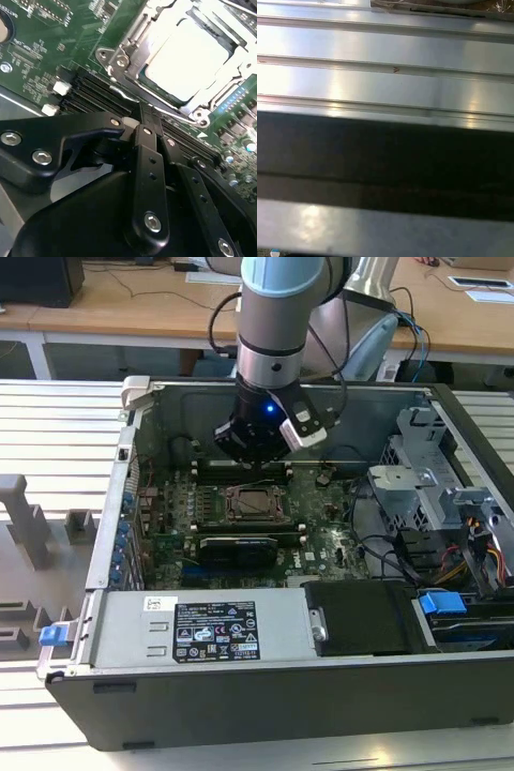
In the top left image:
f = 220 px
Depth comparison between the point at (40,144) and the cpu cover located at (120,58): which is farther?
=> the cpu cover located at (120,58)
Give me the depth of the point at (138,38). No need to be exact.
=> 13cm
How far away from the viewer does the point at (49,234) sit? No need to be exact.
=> 5cm
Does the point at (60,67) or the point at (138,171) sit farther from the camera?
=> the point at (60,67)
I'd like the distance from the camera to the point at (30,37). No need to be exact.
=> 14cm
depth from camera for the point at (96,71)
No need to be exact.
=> 15cm
